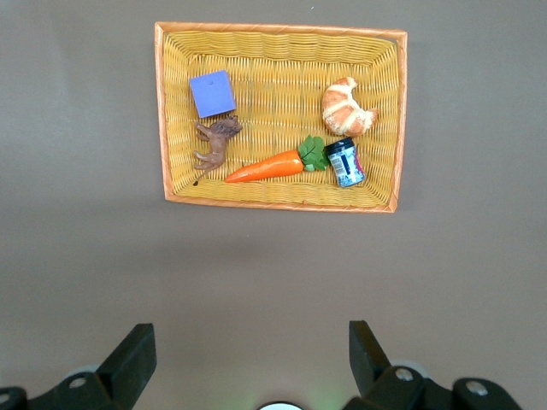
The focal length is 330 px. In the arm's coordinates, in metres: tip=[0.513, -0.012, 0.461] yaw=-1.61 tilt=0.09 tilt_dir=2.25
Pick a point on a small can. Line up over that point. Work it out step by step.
Small can: pixel (340, 153)
Spot straight below the gripper: (282, 200)
Error right in the image ≈ 0.098 m
Error up in the image ≈ 0.079 m
Image right, in the arm's axes = (cos(yaw), sin(yaw)) = (cos(-1.61), sin(-1.61)) = (-0.039, -0.999)
Image up, in the arm's axes = (-sin(yaw), cos(yaw)) = (0.999, -0.039)
Move = error right × image right + error up × image up = 0.098 × (-0.039, -0.999) + 0.079 × (0.999, -0.039) = (0.075, -0.101) m
New position = tip + move = (0.513, -0.012) + (0.075, -0.101) = (0.588, -0.113) m
Length of the move = √(0.075² + (-0.101)²) = 0.126 m
Lined up to begin with (within 0.02 m)? 0.126 ≥ 0.02, so no
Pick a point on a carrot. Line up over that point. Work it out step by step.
Carrot: pixel (285, 164)
Spot straight below the gripper: (282, 200)
Error right in the image ≈ 0.007 m
Error up in the image ≈ 0.060 m
Image right, in the arm's axes = (cos(yaw), sin(yaw)) = (cos(-1.61), sin(-1.61)) = (-0.039, -0.999)
Image up, in the arm's axes = (-sin(yaw), cos(yaw)) = (0.999, -0.039)
Move = error right × image right + error up × image up = 0.007 × (-0.039, -0.999) + 0.060 × (0.999, -0.039) = (0.060, -0.009) m
New position = tip + move = (0.513, -0.012) + (0.060, -0.009) = (0.573, -0.021) m
Length of the move = √(0.060² + (-0.009)²) = 0.061 m
Lined up to begin with (within 0.02 m)? 0.061 ≥ 0.02, so no
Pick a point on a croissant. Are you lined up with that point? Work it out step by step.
Croissant: pixel (344, 117)
Spot straight below the gripper: (282, 200)
Error right in the image ≈ 0.104 m
Error up in the image ≈ 0.137 m
Image right, in the arm's axes = (cos(yaw), sin(yaw)) = (cos(-1.61), sin(-1.61)) = (-0.039, -0.999)
Image up, in the arm's axes = (-sin(yaw), cos(yaw)) = (0.999, -0.039)
Move = error right × image right + error up × image up = 0.104 × (-0.039, -0.999) + 0.137 × (0.999, -0.039) = (0.133, -0.109) m
New position = tip + move = (0.513, -0.012) + (0.133, -0.109) = (0.646, -0.121) m
Length of the move = √(0.133² + (-0.109)²) = 0.172 m
Lined up (within 0.02 m)? 0.172 ≥ 0.02, so no
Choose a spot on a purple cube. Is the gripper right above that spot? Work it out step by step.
Purple cube: pixel (211, 89)
Spot straight below the gripper: (282, 200)
Error right in the image ≈ -0.111 m
Error up in the image ≈ 0.181 m
Image right, in the arm's axes = (cos(yaw), sin(yaw)) = (cos(-1.61), sin(-1.61)) = (-0.039, -0.999)
Image up, in the arm's axes = (-sin(yaw), cos(yaw)) = (0.999, -0.039)
Move = error right × image right + error up × image up = -0.111 × (-0.039, -0.999) + 0.181 × (0.999, -0.039) = (0.185, 0.104) m
New position = tip + move = (0.513, -0.012) + (0.185, 0.104) = (0.698, 0.092) m
Length of the move = √(0.185² + 0.104²) = 0.212 m
Lined up (within 0.02 m)? 0.212 ≥ 0.02, so no
